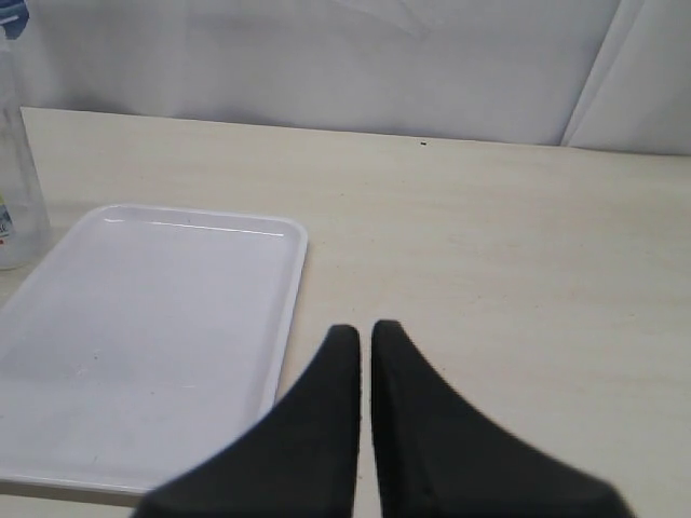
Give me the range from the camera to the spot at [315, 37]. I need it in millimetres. ~628mm.
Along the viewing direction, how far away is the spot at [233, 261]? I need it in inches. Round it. ~17in.
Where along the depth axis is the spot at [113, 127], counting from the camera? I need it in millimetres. ~635mm.
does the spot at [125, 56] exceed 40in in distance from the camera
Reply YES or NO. NO.
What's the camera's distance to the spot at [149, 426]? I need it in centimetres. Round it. ~30cm.
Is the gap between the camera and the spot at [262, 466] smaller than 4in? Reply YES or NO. YES.
